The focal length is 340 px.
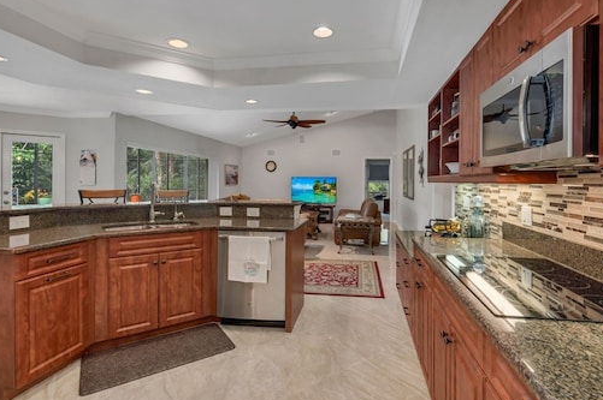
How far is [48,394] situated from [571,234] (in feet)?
10.2

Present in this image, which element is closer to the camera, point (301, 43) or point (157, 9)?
point (157, 9)

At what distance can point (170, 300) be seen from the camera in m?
2.92

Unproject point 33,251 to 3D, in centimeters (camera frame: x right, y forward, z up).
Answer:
(-164, 213, -32)

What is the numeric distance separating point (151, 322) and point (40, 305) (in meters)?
0.84

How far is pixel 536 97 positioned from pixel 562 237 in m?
0.89

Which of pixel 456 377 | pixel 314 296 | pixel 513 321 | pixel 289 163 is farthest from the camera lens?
pixel 289 163

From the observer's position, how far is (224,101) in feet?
14.1

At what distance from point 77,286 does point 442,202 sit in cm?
364

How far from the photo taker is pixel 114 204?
10.9ft

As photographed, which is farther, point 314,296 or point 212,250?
point 314,296

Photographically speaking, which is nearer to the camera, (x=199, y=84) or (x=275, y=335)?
(x=275, y=335)

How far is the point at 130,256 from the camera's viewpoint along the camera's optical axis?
274 cm

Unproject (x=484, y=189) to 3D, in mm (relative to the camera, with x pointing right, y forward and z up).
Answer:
(1558, 2852, 88)

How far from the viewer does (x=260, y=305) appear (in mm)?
3129

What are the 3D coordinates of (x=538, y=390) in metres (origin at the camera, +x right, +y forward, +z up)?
(0.52, 0.72, -0.42)

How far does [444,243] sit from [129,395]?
7.73ft

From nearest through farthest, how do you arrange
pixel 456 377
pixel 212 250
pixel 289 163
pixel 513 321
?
pixel 513 321, pixel 456 377, pixel 212 250, pixel 289 163

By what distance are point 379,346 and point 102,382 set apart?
2005mm

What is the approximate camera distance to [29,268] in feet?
6.93

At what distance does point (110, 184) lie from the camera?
5.85 m

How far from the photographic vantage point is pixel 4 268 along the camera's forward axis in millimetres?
2048

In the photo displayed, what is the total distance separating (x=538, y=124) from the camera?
1.28 metres
